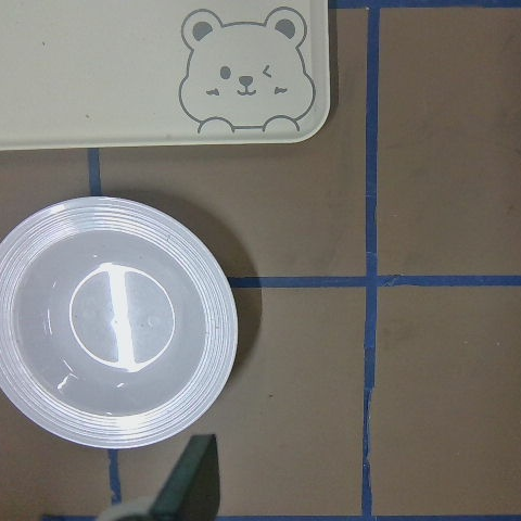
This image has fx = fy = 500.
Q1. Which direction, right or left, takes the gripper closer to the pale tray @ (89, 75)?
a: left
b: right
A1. a

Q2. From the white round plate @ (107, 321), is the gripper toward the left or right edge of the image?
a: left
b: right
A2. b

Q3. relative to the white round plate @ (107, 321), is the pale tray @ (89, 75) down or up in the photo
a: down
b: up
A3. b

